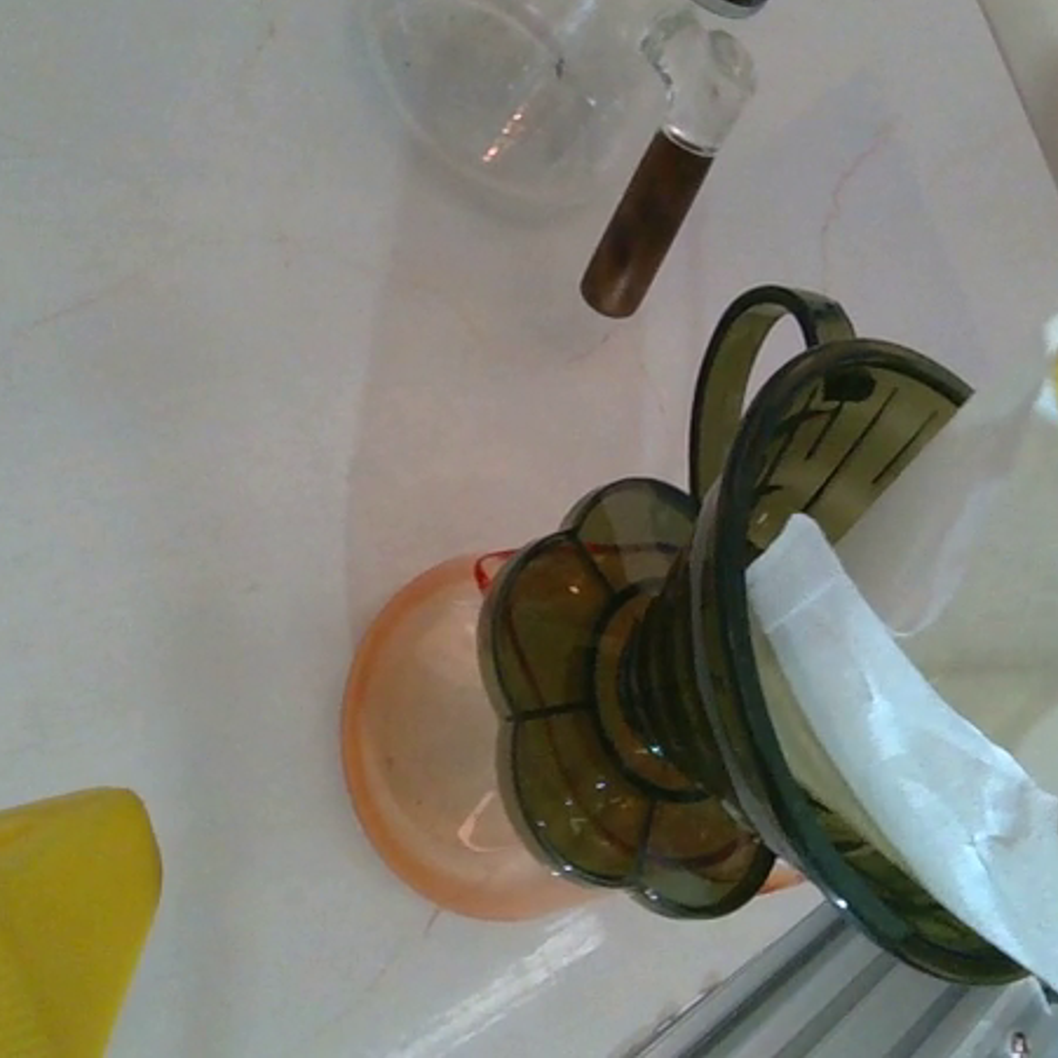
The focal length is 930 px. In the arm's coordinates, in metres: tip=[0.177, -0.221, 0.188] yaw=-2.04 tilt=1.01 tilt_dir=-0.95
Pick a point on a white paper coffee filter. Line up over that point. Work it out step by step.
White paper coffee filter: at (1023, 660)
Where the gripper would land: (197, 865)
Gap right in the image ≈ 0.097 m
Gap up in the image ≈ 0.031 m
Image right, in the arm's axes = (cos(yaw), sin(yaw)) = (cos(-2.04), sin(-2.04)) = (-0.452, -0.892)
Image up, in the arm's axes = (-sin(yaw), cos(yaw)) = (0.892, -0.452)
Move = gap right × image right + gap up × image up = 0.097 × (-0.452, -0.892) + 0.031 × (0.892, -0.452) = (-0.016, -0.101) m
Goal = tip + move = (0.177, -0.221) + (-0.016, -0.101) = (0.161, -0.322) m
Distance to move = √((-0.016)² + (-0.101)²) = 0.102 m
Lined up to begin with (within 0.02 m)? 0.102 ≥ 0.02, so no
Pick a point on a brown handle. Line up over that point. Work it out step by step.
Brown handle: at (648, 224)
Where the gripper would land: (197, 865)
Gap right in the image ≈ 0.090 m
Gap up in the image ≈ 0.187 m
Image right, in the arm's axes = (cos(yaw), sin(yaw)) = (cos(-2.04), sin(-2.04)) = (-0.452, -0.892)
Image up, in the arm's axes = (-sin(yaw), cos(yaw)) = (0.892, -0.452)
Move = gap right × image right + gap up × image up = 0.090 × (-0.452, -0.892) + 0.187 × (0.892, -0.452) = (0.126, -0.165) m
Goal = tip + move = (0.177, -0.221) + (0.126, -0.165) = (0.303, -0.386) m
Distance to move = √(0.126² + (-0.165)²) = 0.208 m
Lined up to begin with (within 0.02 m)? 0.208 ≥ 0.02, so no
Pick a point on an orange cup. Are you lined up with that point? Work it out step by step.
Orange cup: at (414, 754)
Where the gripper would land: (197, 865)
Gap right in the image ≈ 0.051 m
Gap up in the image ≈ 0.029 m
Image right, in the arm's axes = (cos(yaw), sin(yaw)) = (cos(-2.04), sin(-2.04)) = (-0.452, -0.892)
Image up, in the arm's axes = (-sin(yaw), cos(yaw)) = (0.892, -0.452)
Move = gap right × image right + gap up × image up = 0.051 × (-0.452, -0.892) + 0.029 × (0.892, -0.452) = (0.003, -0.059) m
Goal = tip + move = (0.177, -0.221) + (0.003, -0.059) = (0.180, -0.280) m
Distance to move = √(0.003² + (-0.059)²) = 0.059 m
Lined up (within 0.02 m)? 0.059 ≥ 0.02, so no
